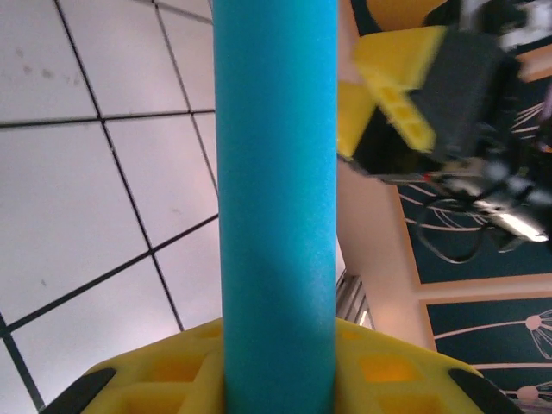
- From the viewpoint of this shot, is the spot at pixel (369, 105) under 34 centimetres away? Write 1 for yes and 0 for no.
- 1
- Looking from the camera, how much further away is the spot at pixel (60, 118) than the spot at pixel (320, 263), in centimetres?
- It's 15.0 centimetres farther away.
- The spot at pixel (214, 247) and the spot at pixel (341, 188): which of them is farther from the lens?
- That would be the spot at pixel (341, 188).
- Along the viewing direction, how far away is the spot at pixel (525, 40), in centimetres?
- 22.1 centimetres from the camera.
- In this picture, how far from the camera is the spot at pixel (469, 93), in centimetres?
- About 16.3 centimetres from the camera.
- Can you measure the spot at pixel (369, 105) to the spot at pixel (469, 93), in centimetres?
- Best guess: 9.8 centimetres.
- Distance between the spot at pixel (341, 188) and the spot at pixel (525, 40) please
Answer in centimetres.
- My estimate is 44.0 centimetres.
